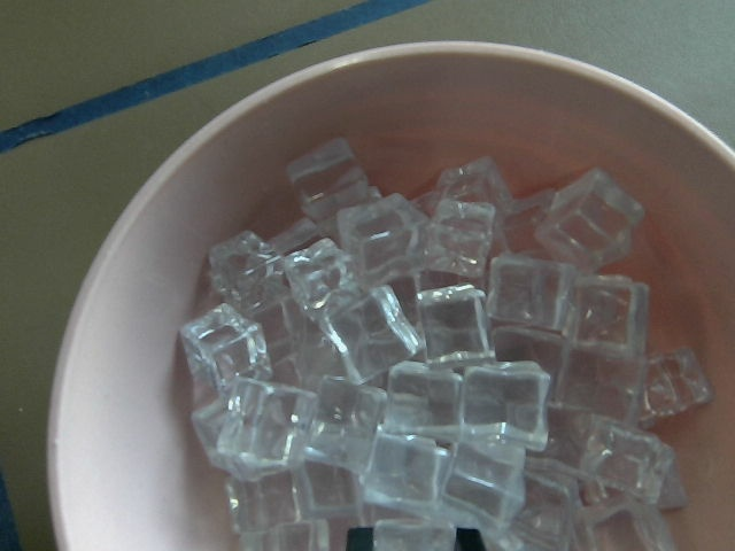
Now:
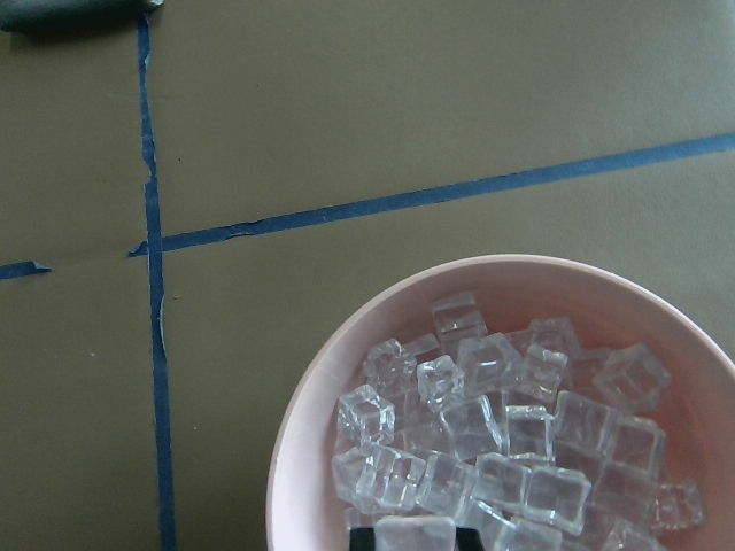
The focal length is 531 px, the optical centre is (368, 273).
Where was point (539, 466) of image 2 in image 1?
[473, 367]
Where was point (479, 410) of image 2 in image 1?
[378, 306]
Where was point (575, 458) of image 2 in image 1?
[526, 347]
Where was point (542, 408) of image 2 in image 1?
[469, 285]
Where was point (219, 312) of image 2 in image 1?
[26, 250]
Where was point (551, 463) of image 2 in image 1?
[491, 359]
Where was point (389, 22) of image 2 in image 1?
out of view
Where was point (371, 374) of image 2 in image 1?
[224, 288]
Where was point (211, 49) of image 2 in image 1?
out of view
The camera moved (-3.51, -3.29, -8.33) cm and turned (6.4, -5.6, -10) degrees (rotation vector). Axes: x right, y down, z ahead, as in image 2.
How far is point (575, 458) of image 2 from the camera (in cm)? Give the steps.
Same point in image 1: (526, 347)
Lens distortion: small
With the camera's turn undone = (526, 347) rotated by (-6.4, 5.6, 10) degrees = (567, 445)
Parallax in y = 445 − 458 = -13 px
Pixels from centre = 445 − 273 = 172 px
Depth = (focal length × move down − pixels from centre × move ahead) ÷ parallax = (531 × (-3.29) − 172 × (-8.33)) ÷ (-13) = (-1746.99 − (-1432.76)) ÷ (-13) = -314.23 ÷ (-13) = 24.2 cm
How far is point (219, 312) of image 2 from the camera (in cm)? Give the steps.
Same point in image 1: (26, 250)
Lens distortion: small
With the camera's turn undone = (26, 250) rotated by (-6.4, 5.6, 10) degrees = (100, 257)
Parallax in x = 100 − 219 = -119 px
Pixels from centre = 100 − 368 = -268 px
Depth = (focal length × move right − pixels from centre × move ahead) ÷ parallax = (531 × (-3.51) − (-268) × (-8.33)) ÷ (-119) = (-1863.81 − 2232.44) ÷ (-119) = -4096.25 ÷ (-119) = 34.4 cm
